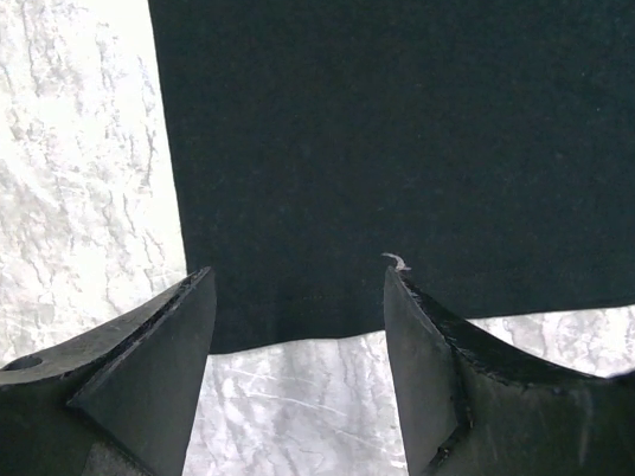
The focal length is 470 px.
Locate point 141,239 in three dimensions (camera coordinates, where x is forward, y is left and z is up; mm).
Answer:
(214, 81, -1)

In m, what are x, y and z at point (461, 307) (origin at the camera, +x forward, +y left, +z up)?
(0.220, -0.068, -0.033)

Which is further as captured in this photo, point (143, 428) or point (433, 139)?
point (433, 139)

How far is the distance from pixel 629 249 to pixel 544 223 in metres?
0.04

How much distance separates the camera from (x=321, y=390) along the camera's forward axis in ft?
0.75

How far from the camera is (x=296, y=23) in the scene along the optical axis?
19.6 centimetres

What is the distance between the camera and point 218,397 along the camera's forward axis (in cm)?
22.9

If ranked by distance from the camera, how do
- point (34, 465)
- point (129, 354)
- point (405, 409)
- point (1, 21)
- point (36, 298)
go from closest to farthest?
point (34, 465), point (129, 354), point (405, 409), point (1, 21), point (36, 298)

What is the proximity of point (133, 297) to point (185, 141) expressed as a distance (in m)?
0.08

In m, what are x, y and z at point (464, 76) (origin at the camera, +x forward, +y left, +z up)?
(0.200, -0.064, 0.070)

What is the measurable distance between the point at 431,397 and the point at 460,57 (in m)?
0.16

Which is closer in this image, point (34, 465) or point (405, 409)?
point (34, 465)

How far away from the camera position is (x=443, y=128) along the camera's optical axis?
8.06 inches

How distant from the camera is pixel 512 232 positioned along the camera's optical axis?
21.4cm

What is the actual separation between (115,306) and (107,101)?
9.4 centimetres

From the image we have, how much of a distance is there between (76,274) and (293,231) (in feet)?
0.34

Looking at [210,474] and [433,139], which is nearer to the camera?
[433,139]

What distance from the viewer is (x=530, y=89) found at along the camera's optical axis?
0.20 m

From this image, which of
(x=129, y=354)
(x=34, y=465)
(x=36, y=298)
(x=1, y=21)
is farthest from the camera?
(x=36, y=298)

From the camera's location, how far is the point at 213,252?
215 millimetres

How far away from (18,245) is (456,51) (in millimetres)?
217

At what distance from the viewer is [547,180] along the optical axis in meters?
0.21

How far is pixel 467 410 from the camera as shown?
68mm
